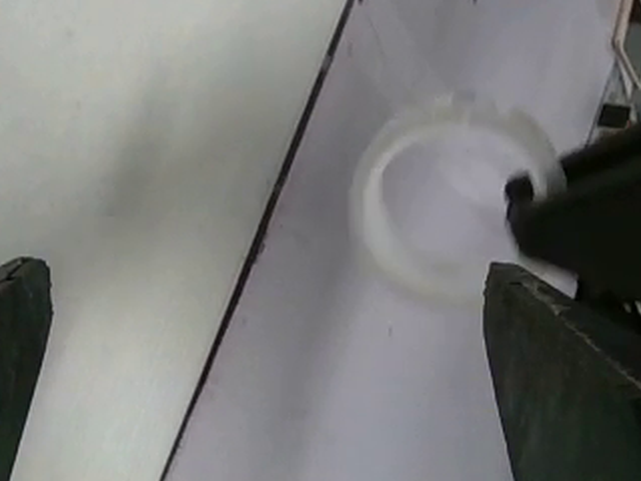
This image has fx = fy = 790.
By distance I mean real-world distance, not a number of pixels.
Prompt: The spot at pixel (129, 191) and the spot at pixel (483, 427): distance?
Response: 19.8 inches

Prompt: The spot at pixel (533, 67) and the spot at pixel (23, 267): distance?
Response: 22.1 inches

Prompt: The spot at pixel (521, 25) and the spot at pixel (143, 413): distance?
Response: 16.7 inches

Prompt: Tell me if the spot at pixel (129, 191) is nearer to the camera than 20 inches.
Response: yes

